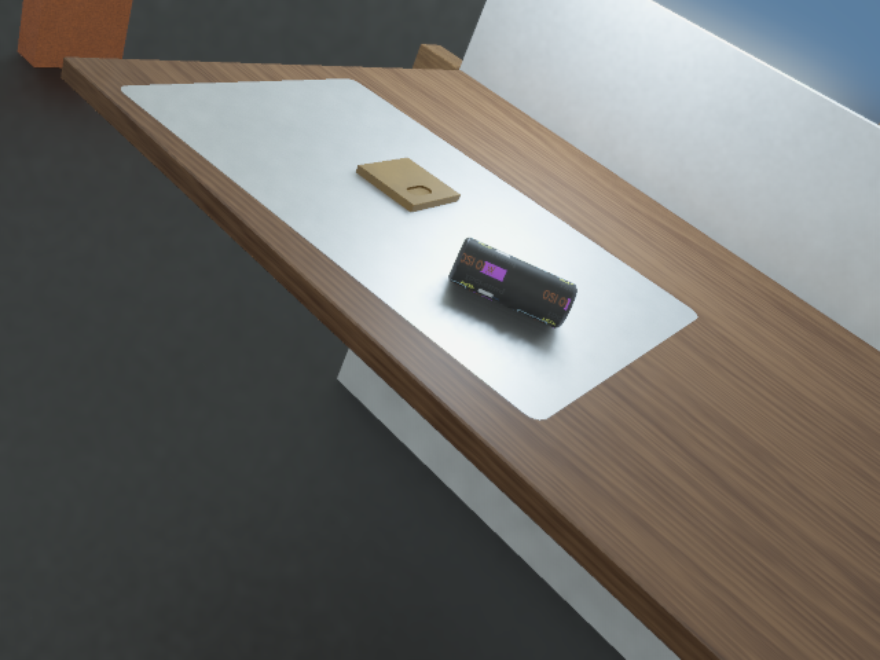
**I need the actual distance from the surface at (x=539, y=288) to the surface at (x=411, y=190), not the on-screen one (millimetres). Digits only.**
258

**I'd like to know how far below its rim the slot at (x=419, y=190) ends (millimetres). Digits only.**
4

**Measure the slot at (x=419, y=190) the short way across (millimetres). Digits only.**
20

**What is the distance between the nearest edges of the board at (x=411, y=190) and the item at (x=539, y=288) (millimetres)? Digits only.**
118

